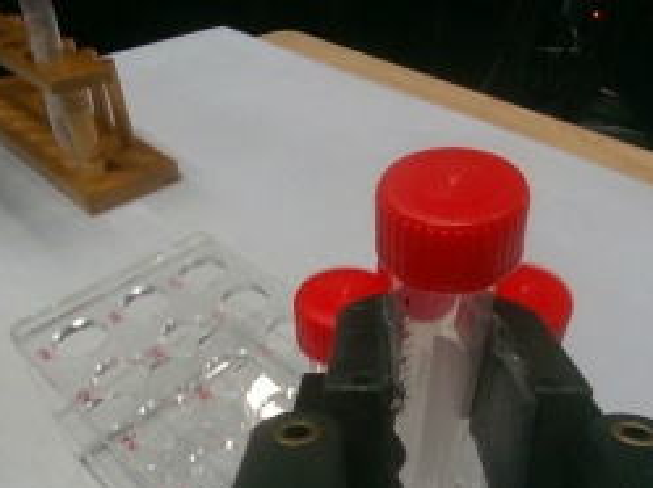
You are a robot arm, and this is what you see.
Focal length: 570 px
**Question:** How wide is the red cap at (452, 190), so I know how far to open the claw? I need it in centimetres. Just the number.
**Answer:** 1.6

**Question:** Say how far the wooden rack at (108, 169) is from the red cap at (452, 190). I need it in centimetres. Just the number.
**Answer:** 37.4

**Question:** Depth reading at the wooden rack at (108, 169)? I need it in centimetres. Just the number.
**Answer:** 37.7

